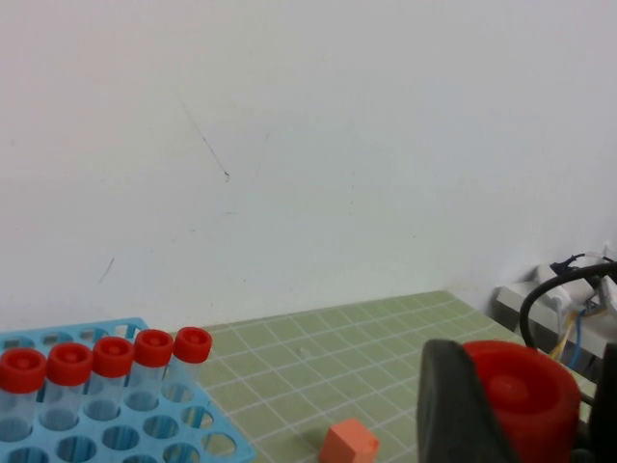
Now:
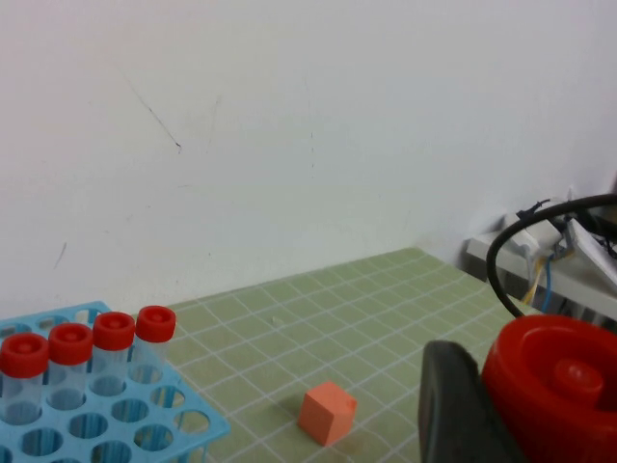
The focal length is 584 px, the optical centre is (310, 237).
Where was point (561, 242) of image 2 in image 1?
[594, 298]
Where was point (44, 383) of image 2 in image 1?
[84, 392]
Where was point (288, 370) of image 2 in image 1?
[313, 403]
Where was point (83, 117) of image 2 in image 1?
[142, 142]
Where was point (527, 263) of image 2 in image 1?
[558, 317]
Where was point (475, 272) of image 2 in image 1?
[505, 321]
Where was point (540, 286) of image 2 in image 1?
[569, 342]
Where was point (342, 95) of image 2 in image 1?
[386, 137]
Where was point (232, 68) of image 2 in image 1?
[285, 106]
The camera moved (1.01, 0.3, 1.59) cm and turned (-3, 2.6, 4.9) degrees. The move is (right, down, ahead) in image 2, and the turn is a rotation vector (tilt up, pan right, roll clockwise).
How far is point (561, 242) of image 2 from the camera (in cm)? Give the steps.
Same point in image 1: (594, 298)
Lens distortion: small
With the camera's turn undone = (594, 298) rotated by (3, -2.6, -4.9) degrees = (564, 244)
Parallax in x = 564 - 561 = 3 px, too small to triangulate
Depth: about 108.8 cm
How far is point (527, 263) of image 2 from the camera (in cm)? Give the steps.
Same point in image 1: (558, 317)
Lens distortion: small
With the camera's turn undone = (558, 317) rotated by (3, -2.6, -4.9) degrees = (531, 265)
Parallax in x = 531 - 527 = 4 px, too small to triangulate
Depth: about 109.5 cm
